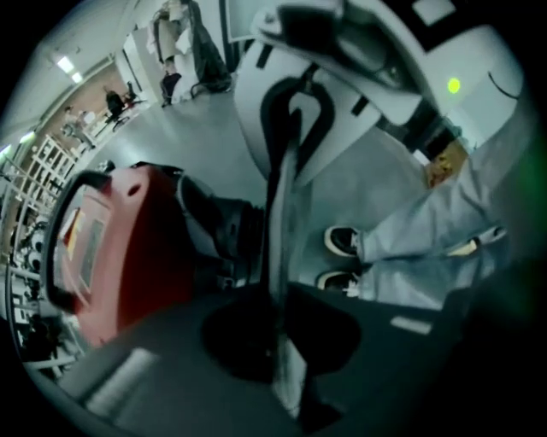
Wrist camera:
> The spot at <390, 183> to the spot at <344, 290>, how far?
Options: 126.3 cm | 40.7 cm | 71.7 cm
71.7 cm
> Quick one: depth of the spot at <304, 260>?
Options: 78.4 cm | 46.5 cm | 222.7 cm | 132.1 cm
46.5 cm
> How far does the camera sit from the spot at <327, 171>?
Options: 116.0 cm | 209.4 cm | 378.0 cm | 64.2 cm
64.2 cm
> Quick check: how far is the spot at <244, 114> from the spot at <327, 171>?
Options: 143.6 cm | 67.5 cm
67.5 cm
